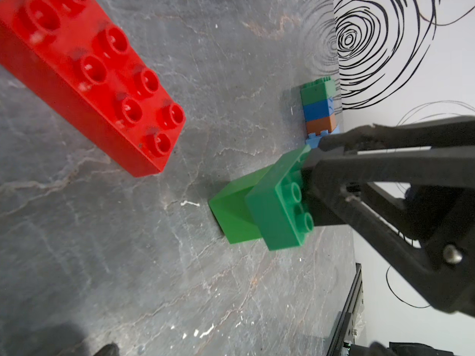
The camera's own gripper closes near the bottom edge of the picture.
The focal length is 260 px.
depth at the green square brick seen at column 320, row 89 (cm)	32.3
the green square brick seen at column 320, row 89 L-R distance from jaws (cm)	right by 10.1
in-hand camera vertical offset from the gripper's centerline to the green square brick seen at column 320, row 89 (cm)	up by 6.8
